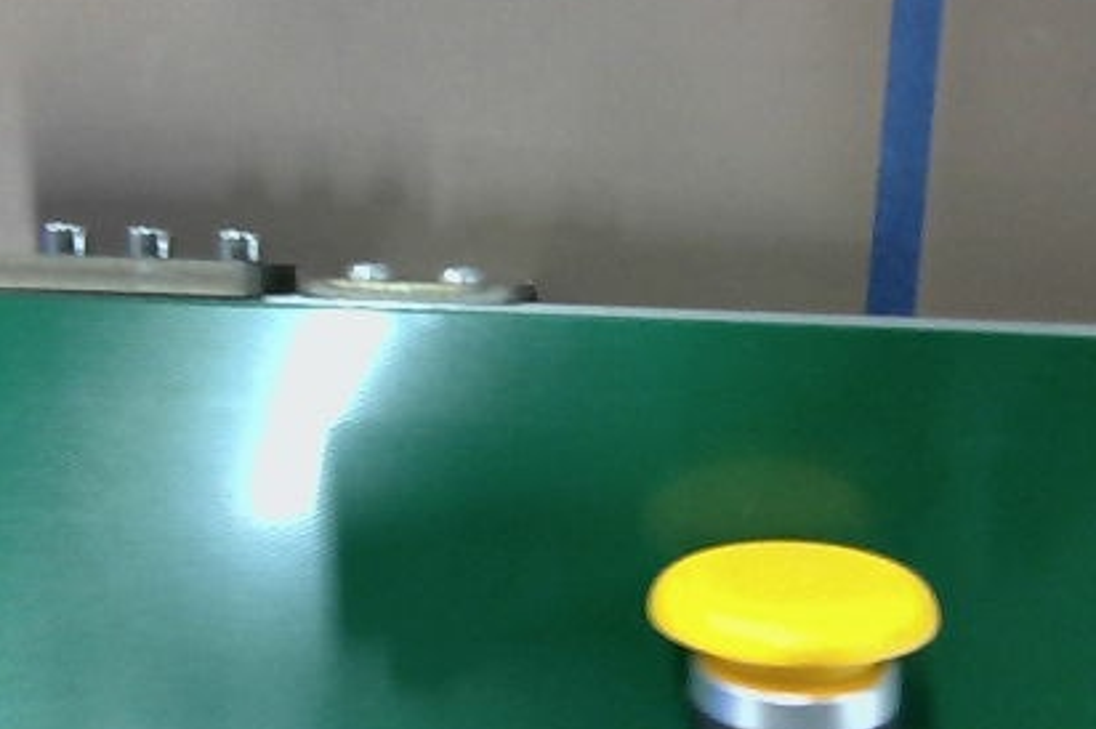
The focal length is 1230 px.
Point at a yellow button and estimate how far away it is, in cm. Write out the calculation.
Position in the image: (812, 613)
Endpoints: (650, 614), (937, 614)
Span in pixels = 937 - 650 = 287 px
Actual span: about 4.3 cm
Depth = focal length * actual span / span in pixels = 1230 * 4.3 / 287 = 18.4 cm
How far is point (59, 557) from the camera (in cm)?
20.2
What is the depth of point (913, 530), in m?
0.192
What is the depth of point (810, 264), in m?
0.254
